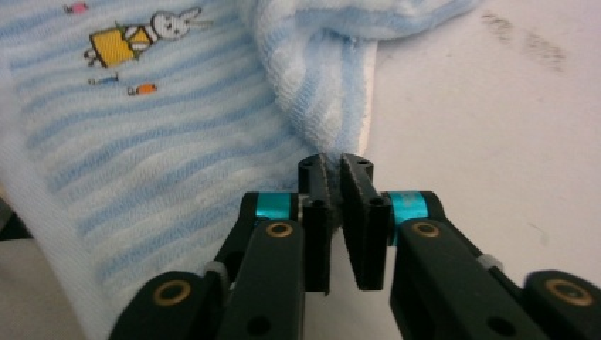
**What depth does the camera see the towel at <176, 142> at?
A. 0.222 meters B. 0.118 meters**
B. 0.118 meters

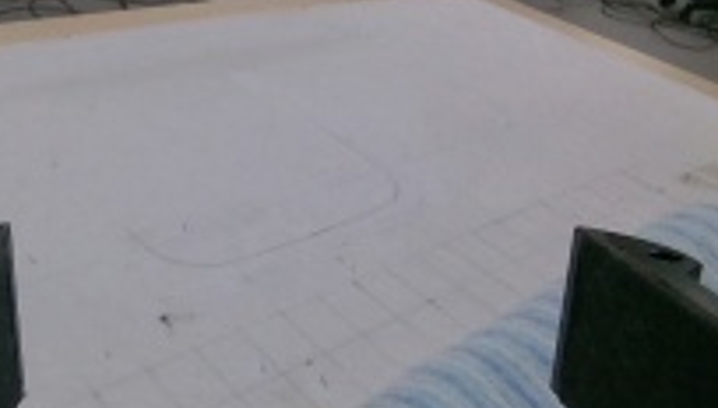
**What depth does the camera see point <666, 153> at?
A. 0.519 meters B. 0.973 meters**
A. 0.519 meters

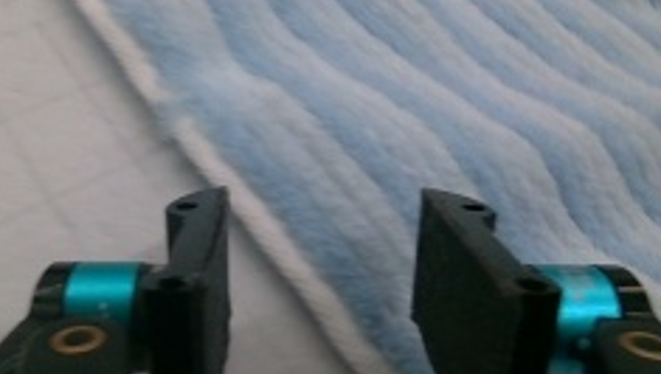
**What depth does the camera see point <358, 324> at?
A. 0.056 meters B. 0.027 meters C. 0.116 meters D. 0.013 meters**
C. 0.116 meters

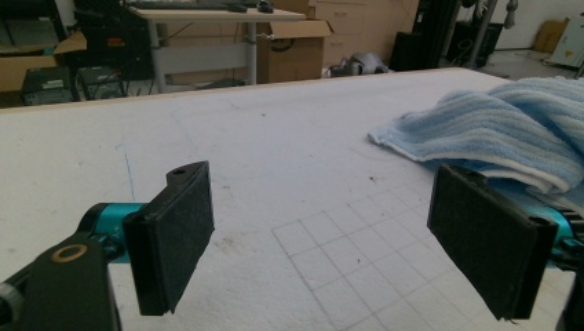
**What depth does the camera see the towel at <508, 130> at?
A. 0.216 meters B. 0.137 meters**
A. 0.216 meters

